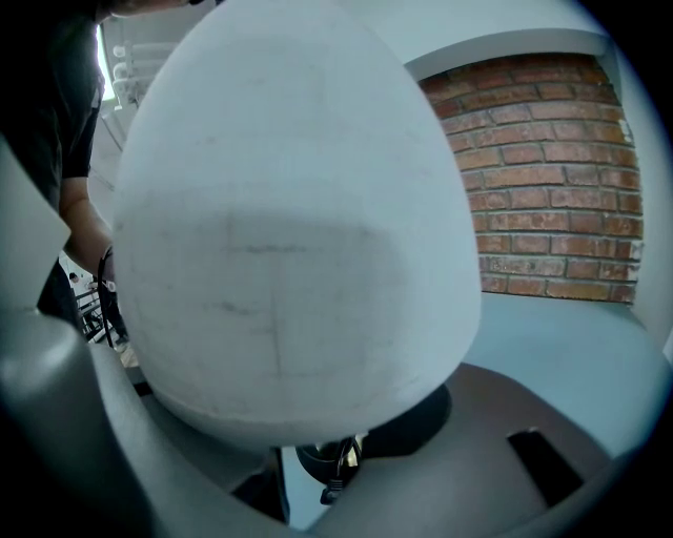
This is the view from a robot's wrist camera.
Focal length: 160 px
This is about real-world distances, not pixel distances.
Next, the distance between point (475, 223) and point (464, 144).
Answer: 9.1 inches
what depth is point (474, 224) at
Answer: 14.1 inches
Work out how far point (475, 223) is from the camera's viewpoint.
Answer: 14.0 inches
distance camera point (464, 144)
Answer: 12.2 inches
